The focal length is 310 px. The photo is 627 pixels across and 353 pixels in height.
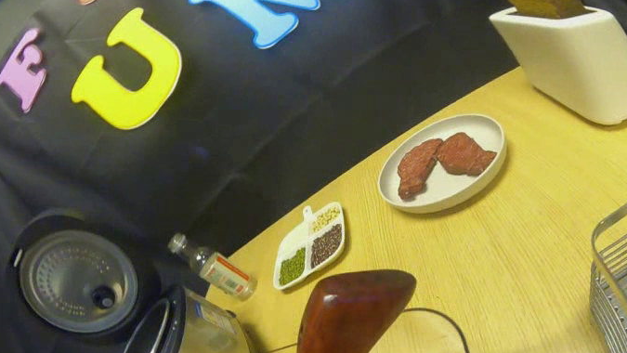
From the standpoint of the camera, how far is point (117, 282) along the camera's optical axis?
0.361m

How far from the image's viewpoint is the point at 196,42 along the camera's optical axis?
60.3cm

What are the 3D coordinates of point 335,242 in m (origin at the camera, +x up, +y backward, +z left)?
(-0.116, -0.450, -0.035)

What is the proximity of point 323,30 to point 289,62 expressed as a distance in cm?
11.6

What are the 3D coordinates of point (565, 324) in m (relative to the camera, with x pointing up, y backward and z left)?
(-0.115, -0.141, -0.201)

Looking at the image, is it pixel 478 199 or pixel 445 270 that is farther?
pixel 478 199

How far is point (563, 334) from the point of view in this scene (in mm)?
135

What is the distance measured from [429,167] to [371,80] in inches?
12.20

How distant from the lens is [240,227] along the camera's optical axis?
2.583ft

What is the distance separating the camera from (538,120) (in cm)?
34.5

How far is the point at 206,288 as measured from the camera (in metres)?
0.884

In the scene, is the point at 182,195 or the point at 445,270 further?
the point at 182,195

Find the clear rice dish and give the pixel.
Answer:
(443, 347)

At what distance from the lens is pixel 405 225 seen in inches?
15.40

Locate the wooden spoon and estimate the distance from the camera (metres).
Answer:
[341, 337], 0.072 metres

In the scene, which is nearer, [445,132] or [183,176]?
[445,132]

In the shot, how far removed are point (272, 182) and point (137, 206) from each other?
1.372 ft

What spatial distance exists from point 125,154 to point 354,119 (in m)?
0.601

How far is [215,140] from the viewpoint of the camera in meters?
0.697
